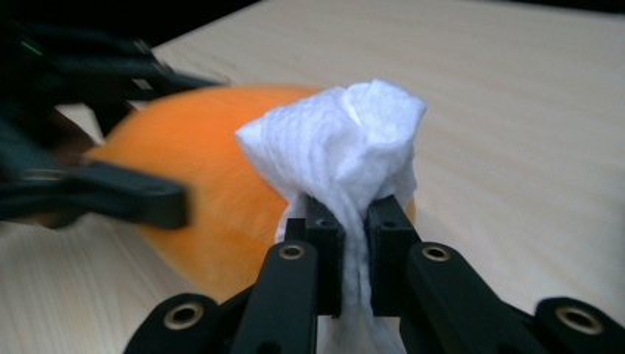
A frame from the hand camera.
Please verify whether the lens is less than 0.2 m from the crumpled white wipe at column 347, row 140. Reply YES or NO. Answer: YES
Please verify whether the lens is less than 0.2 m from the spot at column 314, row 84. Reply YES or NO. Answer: NO
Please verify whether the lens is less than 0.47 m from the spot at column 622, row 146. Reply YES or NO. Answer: YES
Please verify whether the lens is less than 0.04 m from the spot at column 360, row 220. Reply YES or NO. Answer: NO
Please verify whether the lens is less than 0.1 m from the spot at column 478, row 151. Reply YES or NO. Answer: NO
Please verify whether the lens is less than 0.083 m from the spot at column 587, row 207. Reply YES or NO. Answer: NO
